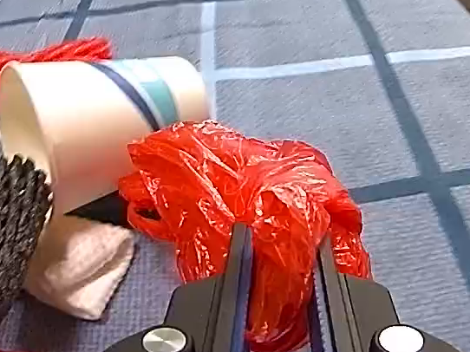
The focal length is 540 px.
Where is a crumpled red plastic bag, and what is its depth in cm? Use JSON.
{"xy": [245, 189], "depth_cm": 13.1}
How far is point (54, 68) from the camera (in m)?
0.21
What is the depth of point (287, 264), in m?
0.10
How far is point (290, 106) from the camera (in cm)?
30.0
